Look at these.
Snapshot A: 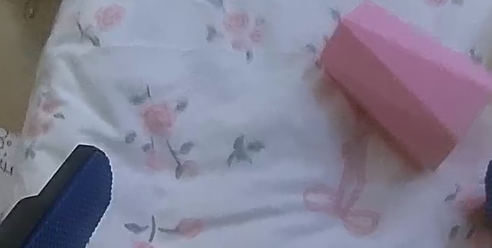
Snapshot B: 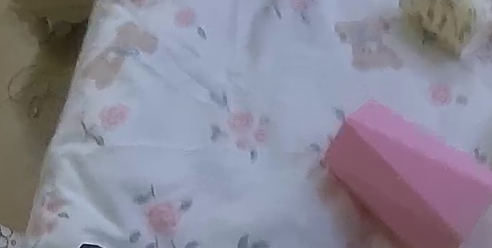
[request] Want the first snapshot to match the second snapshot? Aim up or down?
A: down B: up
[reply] B
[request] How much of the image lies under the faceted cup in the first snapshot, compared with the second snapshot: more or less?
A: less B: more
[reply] B
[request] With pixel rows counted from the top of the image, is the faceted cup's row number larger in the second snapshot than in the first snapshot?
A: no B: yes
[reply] B
